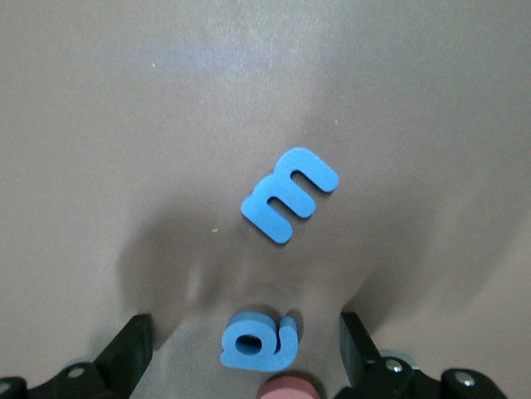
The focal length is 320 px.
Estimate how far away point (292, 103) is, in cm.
12.9
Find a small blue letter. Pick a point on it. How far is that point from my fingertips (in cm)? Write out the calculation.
Where the fingertips would meet: pixel (246, 317), depth ≈ 16.4 cm
Small blue letter: pixel (277, 186), depth ≈ 12.8 cm
Forward = object depth - fingertip depth = 12.8 - 16.4 = -3.6 cm
Right of the fingertips ≈ 1.5 cm
Down from the fingertips ≈ -6.5 cm
Total distance = √(forward² + right² + down²) = √((-3.6)² + 1.5² + (-6.5)²) = 7.6 cm
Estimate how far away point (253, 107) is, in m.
0.130
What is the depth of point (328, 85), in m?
0.128
